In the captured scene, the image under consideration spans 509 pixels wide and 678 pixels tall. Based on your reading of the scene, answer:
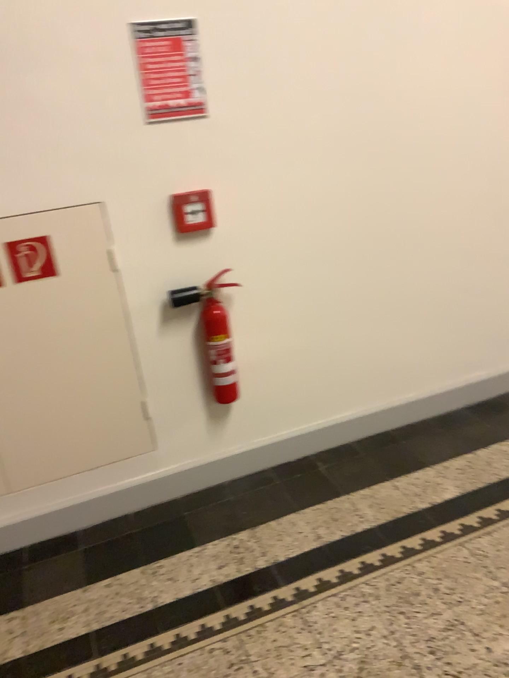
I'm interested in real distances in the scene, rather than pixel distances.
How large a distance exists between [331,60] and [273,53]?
0.74 feet

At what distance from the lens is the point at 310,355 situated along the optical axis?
2.40 metres

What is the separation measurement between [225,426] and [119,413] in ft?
1.46

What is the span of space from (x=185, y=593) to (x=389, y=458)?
104 centimetres

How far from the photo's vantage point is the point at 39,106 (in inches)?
69.8

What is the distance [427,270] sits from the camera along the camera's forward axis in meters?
2.46

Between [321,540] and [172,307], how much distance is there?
3.28ft

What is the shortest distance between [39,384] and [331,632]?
4.17 feet

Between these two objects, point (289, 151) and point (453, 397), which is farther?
point (453, 397)

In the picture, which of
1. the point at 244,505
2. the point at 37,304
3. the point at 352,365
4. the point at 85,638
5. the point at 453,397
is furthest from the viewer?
the point at 453,397

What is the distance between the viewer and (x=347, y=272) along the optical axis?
2334mm

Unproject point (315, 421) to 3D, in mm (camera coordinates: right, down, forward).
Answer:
(274, 395, 2500)

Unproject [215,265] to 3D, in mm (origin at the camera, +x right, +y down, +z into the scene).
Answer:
(-146, -252, 2137)

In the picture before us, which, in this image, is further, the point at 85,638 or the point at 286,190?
the point at 286,190

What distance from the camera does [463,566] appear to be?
183 centimetres

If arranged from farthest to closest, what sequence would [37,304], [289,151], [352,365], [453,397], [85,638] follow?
[453,397] > [352,365] > [289,151] > [37,304] > [85,638]

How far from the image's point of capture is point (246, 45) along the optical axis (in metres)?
1.92

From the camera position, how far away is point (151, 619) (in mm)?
1771

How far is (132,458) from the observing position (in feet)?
7.41

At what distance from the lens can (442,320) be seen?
258 centimetres

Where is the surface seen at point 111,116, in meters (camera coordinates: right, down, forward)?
(-0.46, -0.70, 1.85)

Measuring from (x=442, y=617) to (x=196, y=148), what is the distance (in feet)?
5.55

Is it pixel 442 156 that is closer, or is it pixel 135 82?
pixel 135 82
